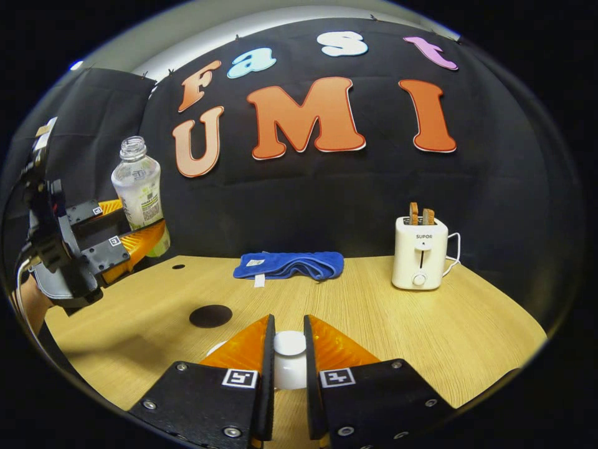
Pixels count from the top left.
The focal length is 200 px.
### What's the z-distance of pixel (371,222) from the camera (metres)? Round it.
0.59 m

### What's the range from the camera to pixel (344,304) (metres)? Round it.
0.38 m

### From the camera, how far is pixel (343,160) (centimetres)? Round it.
56 cm

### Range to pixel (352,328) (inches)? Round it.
12 in

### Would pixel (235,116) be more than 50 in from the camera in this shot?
nope

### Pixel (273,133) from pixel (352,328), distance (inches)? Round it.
26 in

